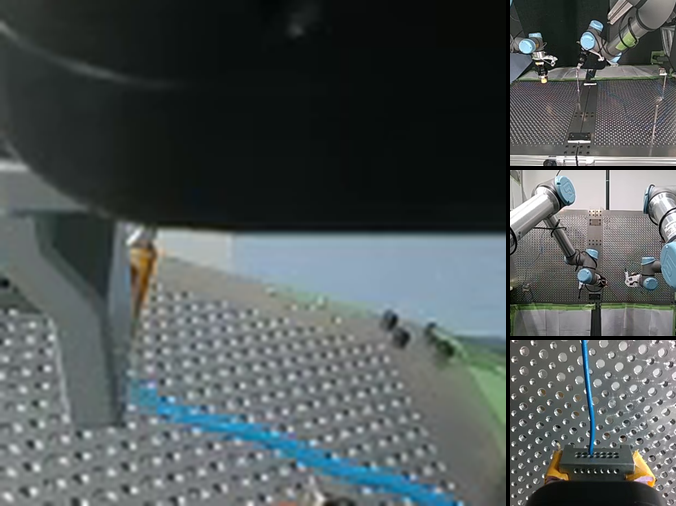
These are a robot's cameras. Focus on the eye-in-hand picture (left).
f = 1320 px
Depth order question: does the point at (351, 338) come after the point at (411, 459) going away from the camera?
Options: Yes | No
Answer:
Yes
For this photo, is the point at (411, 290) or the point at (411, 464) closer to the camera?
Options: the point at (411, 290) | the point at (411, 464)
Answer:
the point at (411, 464)
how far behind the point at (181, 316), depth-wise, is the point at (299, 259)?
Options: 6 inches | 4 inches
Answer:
6 inches
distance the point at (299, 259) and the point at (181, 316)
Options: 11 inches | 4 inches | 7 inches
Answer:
7 inches
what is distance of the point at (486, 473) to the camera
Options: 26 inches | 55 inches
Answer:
26 inches
